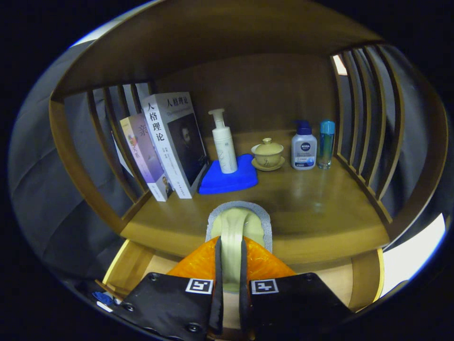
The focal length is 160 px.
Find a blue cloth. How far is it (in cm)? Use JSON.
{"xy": [219, 183], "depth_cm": 35.2}
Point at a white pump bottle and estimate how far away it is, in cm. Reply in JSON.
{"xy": [222, 131], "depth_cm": 34.5}
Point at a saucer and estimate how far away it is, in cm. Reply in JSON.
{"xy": [259, 167], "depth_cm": 38.6}
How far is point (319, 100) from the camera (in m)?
0.33
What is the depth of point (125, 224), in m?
0.28
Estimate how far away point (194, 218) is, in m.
0.29
